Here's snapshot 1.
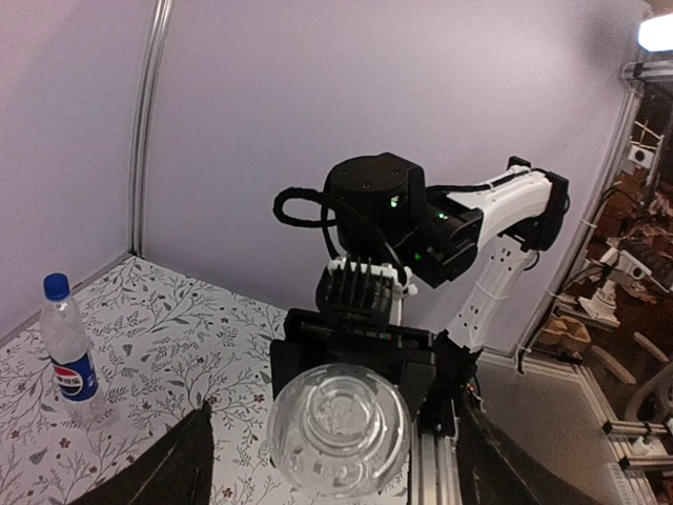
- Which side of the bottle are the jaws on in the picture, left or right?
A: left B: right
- B
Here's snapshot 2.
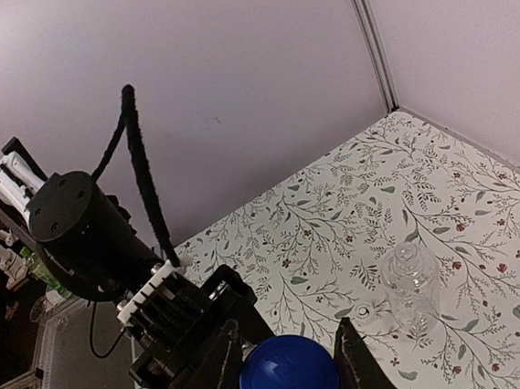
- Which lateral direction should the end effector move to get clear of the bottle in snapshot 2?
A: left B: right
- A
